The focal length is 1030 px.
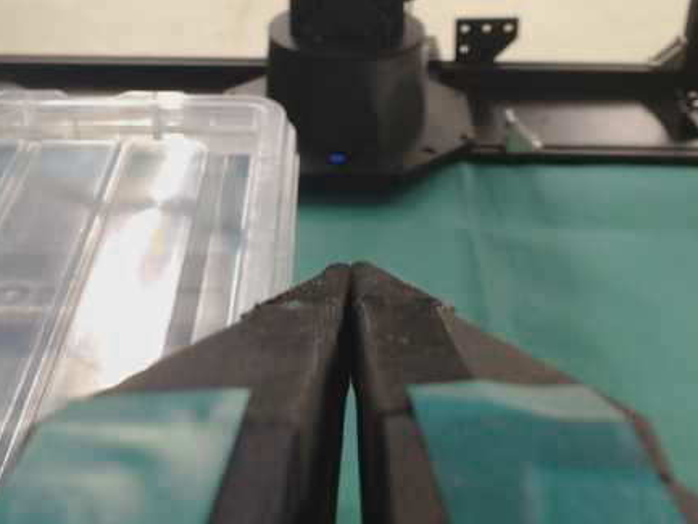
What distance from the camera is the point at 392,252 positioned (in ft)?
2.39

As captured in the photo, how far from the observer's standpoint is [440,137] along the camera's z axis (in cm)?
80.5

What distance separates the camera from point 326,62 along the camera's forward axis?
72.6cm

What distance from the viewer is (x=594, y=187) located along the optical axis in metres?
0.81

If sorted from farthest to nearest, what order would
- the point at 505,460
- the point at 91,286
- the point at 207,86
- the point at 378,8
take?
the point at 207,86
the point at 378,8
the point at 91,286
the point at 505,460

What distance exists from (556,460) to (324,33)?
26.64 inches

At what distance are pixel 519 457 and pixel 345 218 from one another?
0.69 meters

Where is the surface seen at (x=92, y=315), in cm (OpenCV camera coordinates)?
(-11.6, 2.4, 46.3)

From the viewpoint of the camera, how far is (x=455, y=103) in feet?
2.80

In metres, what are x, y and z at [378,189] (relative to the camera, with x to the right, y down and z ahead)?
(0.022, -0.055, 0.783)

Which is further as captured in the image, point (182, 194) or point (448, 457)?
point (182, 194)

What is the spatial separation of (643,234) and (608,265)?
0.05 meters

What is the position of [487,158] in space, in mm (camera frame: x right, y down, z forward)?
(110, -82, 818)

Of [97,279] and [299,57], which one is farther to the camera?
[299,57]

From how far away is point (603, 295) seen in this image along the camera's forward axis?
0.69 meters

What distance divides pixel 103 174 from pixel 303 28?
0.852ft

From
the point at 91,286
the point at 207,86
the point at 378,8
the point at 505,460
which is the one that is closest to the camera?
the point at 505,460

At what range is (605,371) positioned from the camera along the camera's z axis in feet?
2.03

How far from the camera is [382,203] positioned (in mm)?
785

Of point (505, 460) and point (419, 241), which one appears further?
point (419, 241)

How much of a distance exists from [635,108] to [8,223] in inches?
22.45

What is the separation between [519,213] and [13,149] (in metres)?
0.40

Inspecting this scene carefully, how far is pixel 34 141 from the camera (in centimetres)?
51.4
